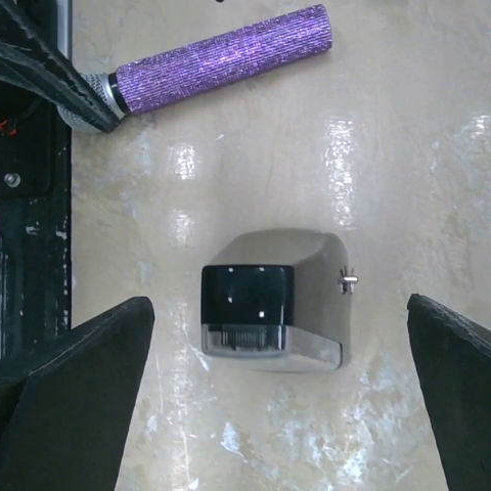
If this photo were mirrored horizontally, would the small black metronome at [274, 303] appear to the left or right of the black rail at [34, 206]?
left

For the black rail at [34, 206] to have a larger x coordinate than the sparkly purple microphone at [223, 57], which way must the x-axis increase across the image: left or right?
left

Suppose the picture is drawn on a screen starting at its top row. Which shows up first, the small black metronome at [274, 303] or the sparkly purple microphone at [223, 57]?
the sparkly purple microphone

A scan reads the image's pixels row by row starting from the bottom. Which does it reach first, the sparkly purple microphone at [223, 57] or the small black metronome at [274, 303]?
the small black metronome

